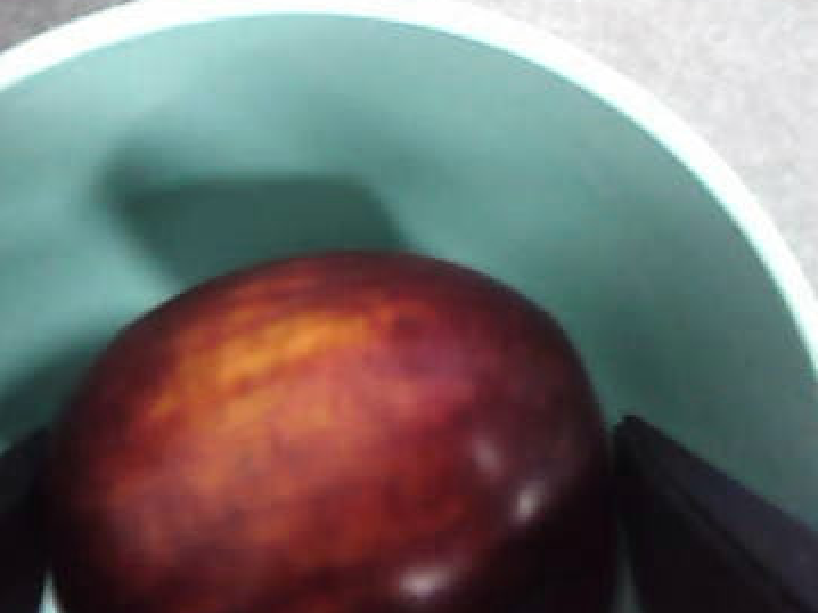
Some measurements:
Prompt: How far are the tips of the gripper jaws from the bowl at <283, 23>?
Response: 2 inches

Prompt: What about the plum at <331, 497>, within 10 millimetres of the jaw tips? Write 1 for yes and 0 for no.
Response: 0

